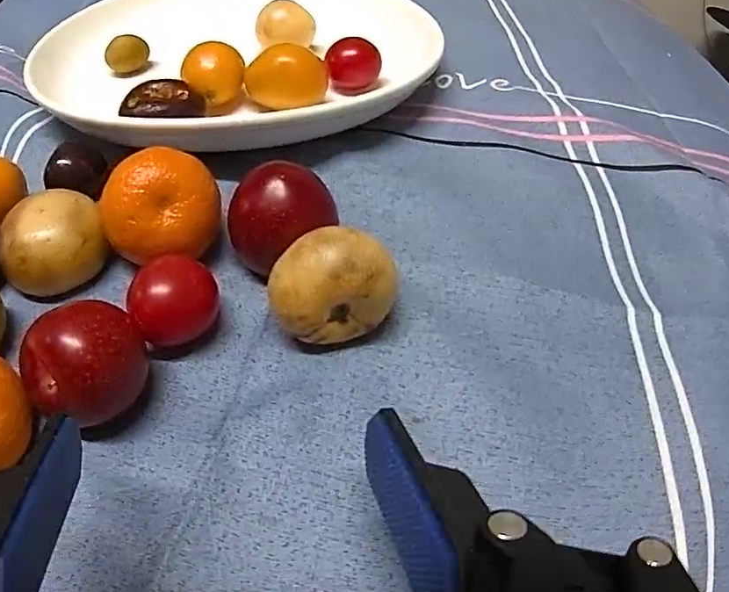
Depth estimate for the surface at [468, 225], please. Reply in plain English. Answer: Somewhere near 22.5 centimetres.
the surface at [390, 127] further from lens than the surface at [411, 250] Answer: yes
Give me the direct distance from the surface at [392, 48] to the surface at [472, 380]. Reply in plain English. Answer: Somewhere around 23.8 centimetres.
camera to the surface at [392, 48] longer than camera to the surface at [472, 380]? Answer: yes
